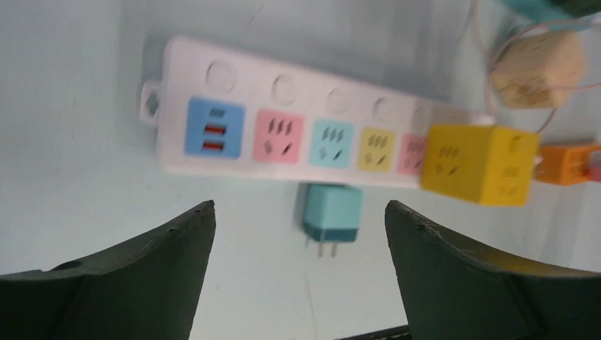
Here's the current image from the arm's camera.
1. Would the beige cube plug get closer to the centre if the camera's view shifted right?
Yes.
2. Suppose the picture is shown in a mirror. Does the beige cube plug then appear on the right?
No.
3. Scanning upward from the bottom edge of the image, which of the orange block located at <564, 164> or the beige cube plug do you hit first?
The orange block.
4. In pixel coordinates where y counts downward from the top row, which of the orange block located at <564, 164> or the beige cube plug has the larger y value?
The orange block.
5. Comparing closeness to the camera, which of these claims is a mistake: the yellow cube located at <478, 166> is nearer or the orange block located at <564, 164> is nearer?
The orange block is nearer.
